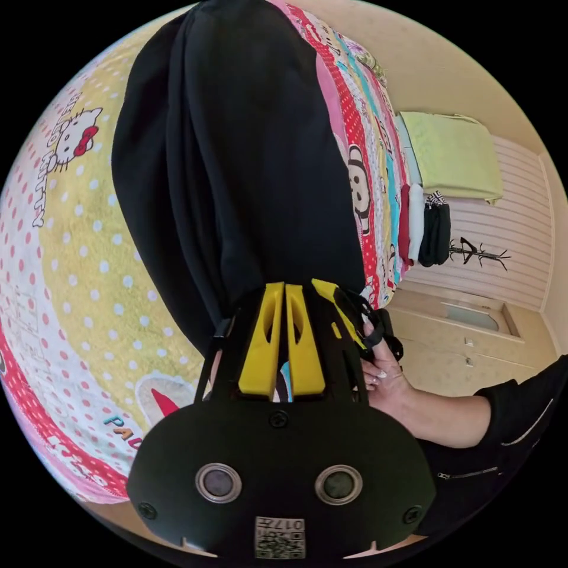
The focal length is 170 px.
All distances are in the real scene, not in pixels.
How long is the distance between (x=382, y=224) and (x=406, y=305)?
171.1cm

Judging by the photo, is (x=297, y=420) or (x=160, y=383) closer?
(x=297, y=420)

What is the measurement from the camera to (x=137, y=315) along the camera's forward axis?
0.09 metres

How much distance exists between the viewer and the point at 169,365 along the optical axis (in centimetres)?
10.7

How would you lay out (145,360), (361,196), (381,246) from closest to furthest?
(145,360), (361,196), (381,246)

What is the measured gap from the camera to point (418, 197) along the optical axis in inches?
20.27

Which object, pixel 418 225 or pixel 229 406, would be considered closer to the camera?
pixel 229 406

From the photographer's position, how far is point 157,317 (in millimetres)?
98

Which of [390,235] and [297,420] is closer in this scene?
[297,420]

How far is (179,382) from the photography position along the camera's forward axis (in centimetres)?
11.4

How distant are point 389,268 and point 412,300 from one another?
1706mm

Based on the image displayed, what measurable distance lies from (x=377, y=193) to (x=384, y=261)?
0.679ft

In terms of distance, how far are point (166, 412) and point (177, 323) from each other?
91mm

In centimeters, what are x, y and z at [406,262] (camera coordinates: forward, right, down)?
(68.1, 57.9, -13.3)

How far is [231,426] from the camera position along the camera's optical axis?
4.2 cm

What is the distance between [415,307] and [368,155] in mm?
1841

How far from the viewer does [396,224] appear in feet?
1.77

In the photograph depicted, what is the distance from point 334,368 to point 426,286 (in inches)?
106.36

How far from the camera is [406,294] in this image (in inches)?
74.51

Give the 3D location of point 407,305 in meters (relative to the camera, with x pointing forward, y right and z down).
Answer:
(1.625, 1.400, 0.181)

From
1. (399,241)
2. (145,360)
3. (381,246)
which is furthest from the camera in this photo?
(399,241)

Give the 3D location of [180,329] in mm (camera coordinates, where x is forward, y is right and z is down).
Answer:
(111, -81, 30)

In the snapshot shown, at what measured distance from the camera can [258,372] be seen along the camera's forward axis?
0.217 ft
